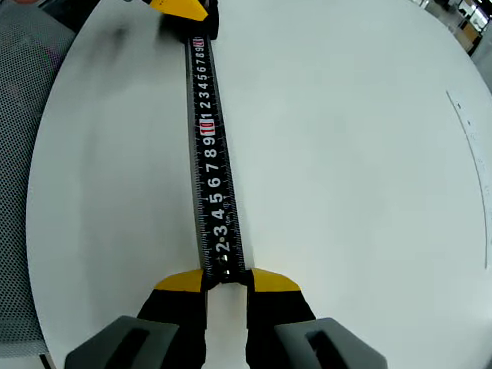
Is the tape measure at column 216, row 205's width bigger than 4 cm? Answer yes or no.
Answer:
No.
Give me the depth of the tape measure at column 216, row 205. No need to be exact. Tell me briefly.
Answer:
I'd estimate 12 cm.
